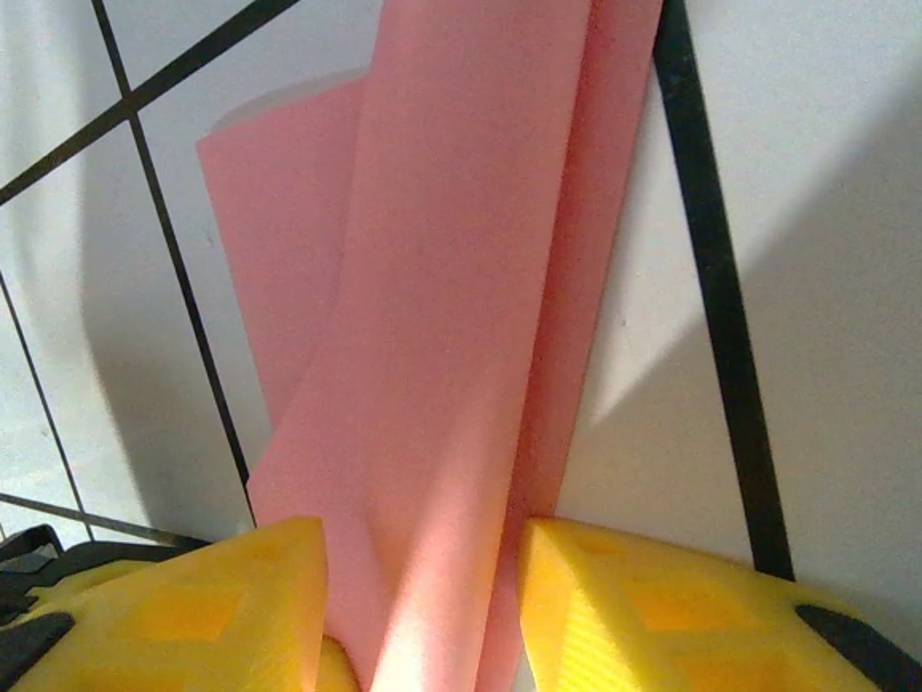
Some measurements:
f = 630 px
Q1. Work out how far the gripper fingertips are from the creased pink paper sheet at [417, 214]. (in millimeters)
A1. 49

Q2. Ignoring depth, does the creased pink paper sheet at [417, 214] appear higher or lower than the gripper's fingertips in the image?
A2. higher

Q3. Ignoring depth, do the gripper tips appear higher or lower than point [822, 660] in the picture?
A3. higher

